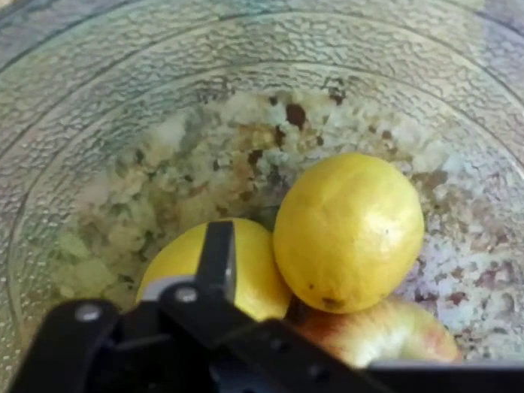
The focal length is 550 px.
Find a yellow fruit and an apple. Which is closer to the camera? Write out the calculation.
Yellow fruit: at (349, 224), depth: about 19.2 cm
Apple: at (392, 331), depth: about 21.4 cm
Comparison: 19.2 < 21.4
Closer to the camera: yellow fruit
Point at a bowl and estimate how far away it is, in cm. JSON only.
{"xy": [68, 92], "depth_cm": 17.8}
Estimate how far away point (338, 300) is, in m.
0.198
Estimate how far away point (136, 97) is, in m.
0.196
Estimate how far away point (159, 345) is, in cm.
11.2
